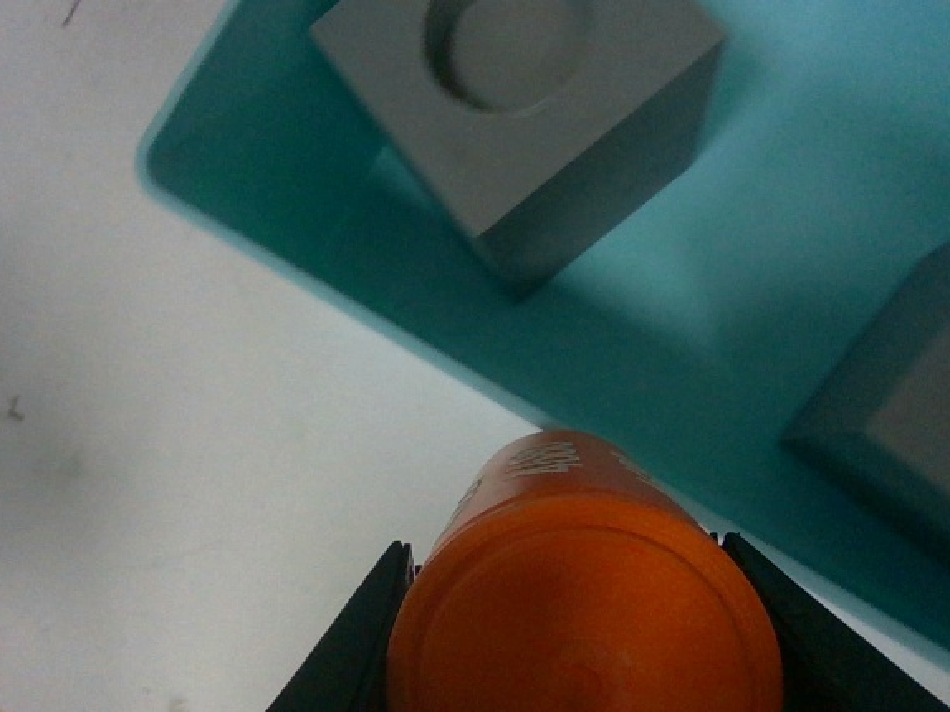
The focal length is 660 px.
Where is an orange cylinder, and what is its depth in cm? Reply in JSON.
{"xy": [583, 654], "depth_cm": 7.3}
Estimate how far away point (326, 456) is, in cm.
27.7
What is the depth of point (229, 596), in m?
0.276
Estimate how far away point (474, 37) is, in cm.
20.9
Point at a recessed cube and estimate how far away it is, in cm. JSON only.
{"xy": [522, 108], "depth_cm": 19.8}
